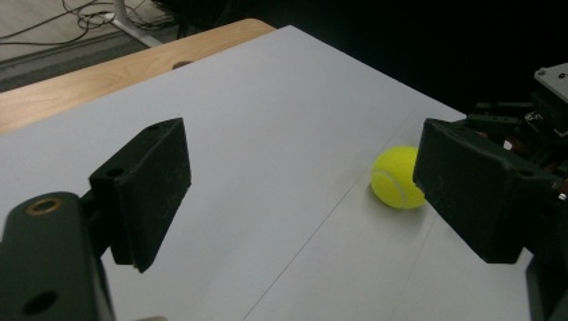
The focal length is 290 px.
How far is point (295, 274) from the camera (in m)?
0.247
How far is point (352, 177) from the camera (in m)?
0.339
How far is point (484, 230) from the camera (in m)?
0.073
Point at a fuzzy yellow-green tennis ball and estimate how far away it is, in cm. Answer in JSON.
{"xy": [395, 189], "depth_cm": 28.4}
